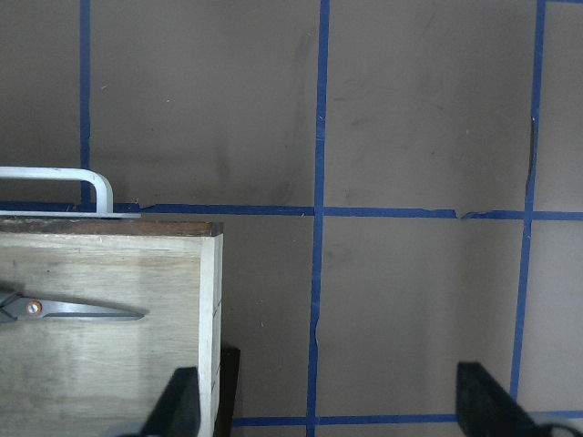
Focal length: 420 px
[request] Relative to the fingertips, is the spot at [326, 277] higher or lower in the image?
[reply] In the image, the spot at [326, 277] appears higher than the fingertips.
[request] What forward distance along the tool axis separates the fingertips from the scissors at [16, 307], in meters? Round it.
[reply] 0.16 m from the fingertips.
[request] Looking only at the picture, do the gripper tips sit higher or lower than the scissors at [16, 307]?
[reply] The gripper tips are lower in the picture.
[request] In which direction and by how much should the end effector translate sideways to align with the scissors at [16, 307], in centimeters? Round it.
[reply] Around 22 cm to the left.
